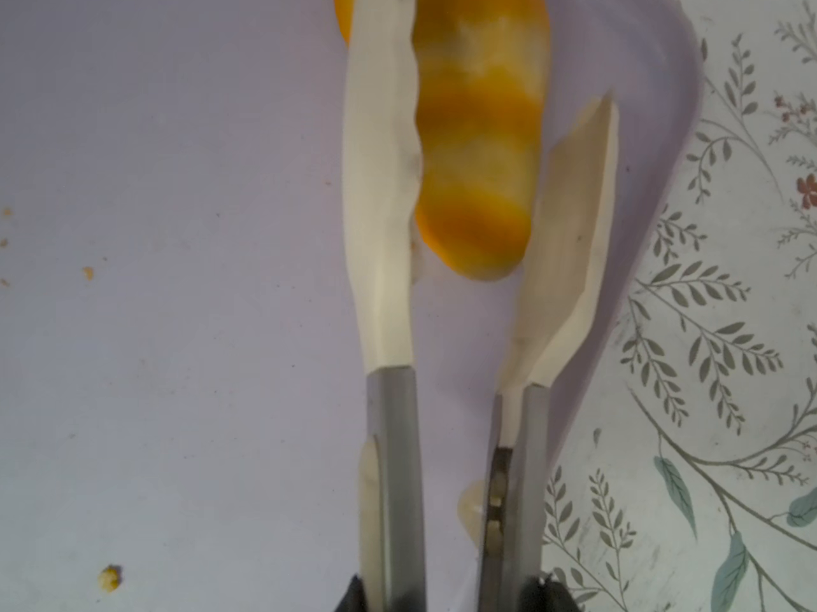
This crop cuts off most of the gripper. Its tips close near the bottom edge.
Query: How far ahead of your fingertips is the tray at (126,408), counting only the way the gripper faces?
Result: 51 millimetres
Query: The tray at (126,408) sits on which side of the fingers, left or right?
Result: left
